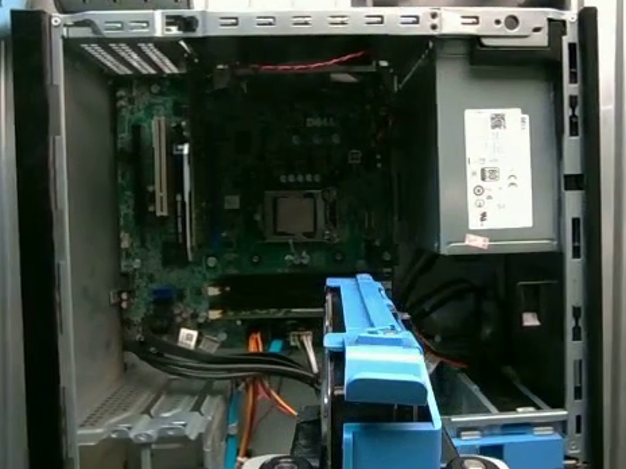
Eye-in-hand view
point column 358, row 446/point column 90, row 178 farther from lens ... Point column 90, row 178
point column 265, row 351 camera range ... 428 mm
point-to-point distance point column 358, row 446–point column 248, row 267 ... 376 mm
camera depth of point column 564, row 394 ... 340 mm
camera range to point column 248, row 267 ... 480 mm
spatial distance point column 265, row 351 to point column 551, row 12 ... 316 mm
